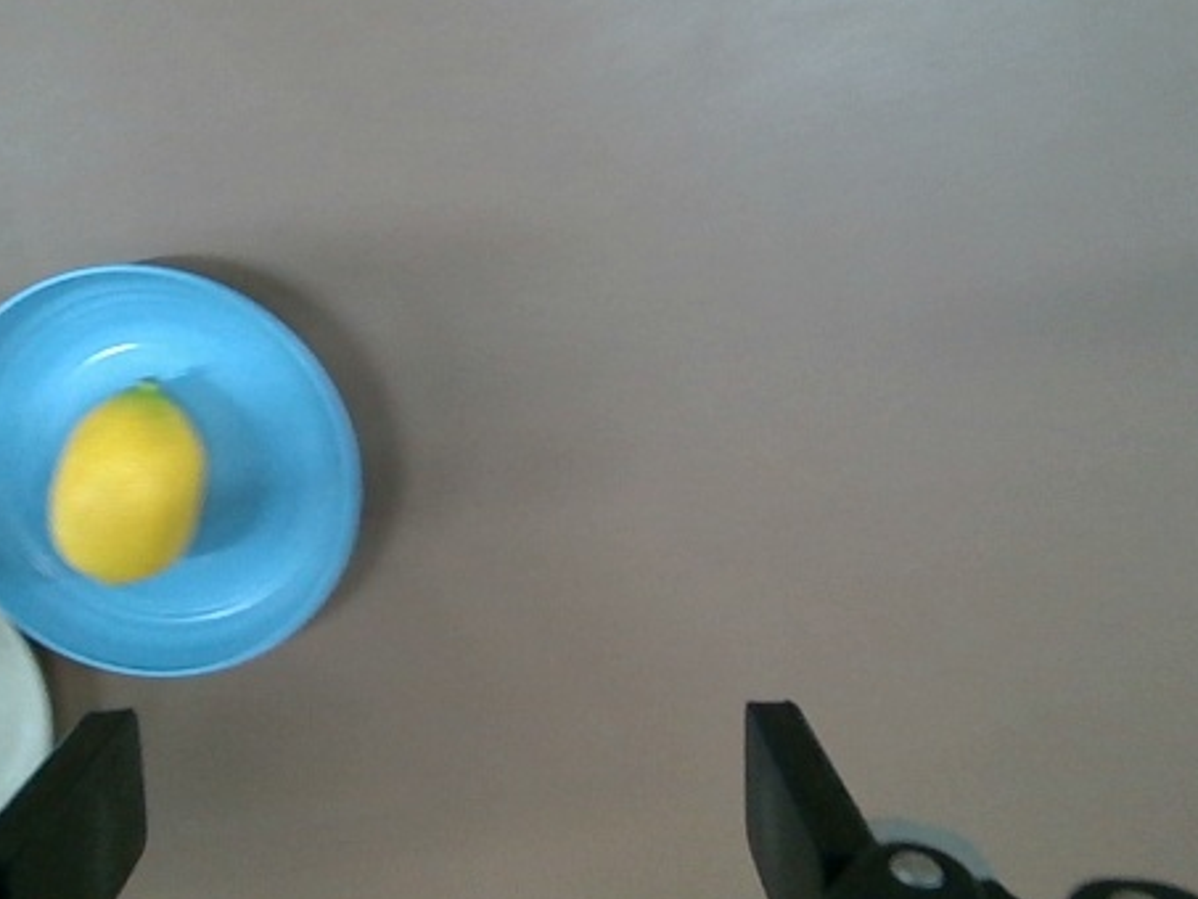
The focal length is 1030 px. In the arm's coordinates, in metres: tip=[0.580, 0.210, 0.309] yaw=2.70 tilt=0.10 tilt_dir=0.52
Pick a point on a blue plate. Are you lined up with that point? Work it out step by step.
Blue plate: pixel (268, 413)
Where the gripper would land: (525, 340)
Gap right in the picture ~ -0.119 m
Gap up in the picture ~ -0.032 m
Picture right, in the arm's axes = (cos(yaw), sin(yaw)) = (cos(2.70), sin(2.70)) = (-0.904, 0.427)
Picture up, in the arm's axes = (-sin(yaw), cos(yaw)) = (-0.427, -0.904)
Move = gap right * picture right + gap up * picture up = -0.119 * (-0.904, 0.427) + (-0.032) * (-0.427, -0.904) = (0.121, -0.022) m
New position = tip + move = (0.580, 0.210) + (0.121, -0.022) = (0.701, 0.188) m
Distance to move = sqrt(0.121**2 + (-0.022)**2) = 0.123 m
Lined up (within 0.02 m)? 0.123 >= 0.02, so no
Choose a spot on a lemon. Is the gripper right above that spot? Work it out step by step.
Lemon: pixel (125, 482)
Where the gripper would land: (525, 340)
Gap right in the picture ~ -0.167 m
Gap up in the picture ~ -0.049 m
Picture right, in the arm's axes = (cos(yaw), sin(yaw)) = (cos(2.70), sin(2.70)) = (-0.904, 0.427)
Picture up, in the arm's axes = (-sin(yaw), cos(yaw)) = (-0.427, -0.904)
Move = gap right * picture right + gap up * picture up = -0.167 * (-0.904, 0.427) + (-0.049) * (-0.427, -0.904) = (0.172, -0.027) m
New position = tip + move = (0.580, 0.210) + (0.172, -0.027) = (0.752, 0.183) m
Distance to move = sqrt(0.172**2 + (-0.027)**2) = 0.174 m
Lined up (within 0.02 m)? 0.174 >= 0.02, so no
